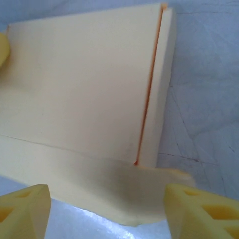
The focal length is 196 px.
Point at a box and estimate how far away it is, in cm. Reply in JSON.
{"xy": [81, 84], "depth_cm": 13.6}
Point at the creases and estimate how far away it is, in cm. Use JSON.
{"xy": [147, 99], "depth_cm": 11.5}
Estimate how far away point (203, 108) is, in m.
0.14
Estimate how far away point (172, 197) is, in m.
0.08
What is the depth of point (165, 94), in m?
0.14
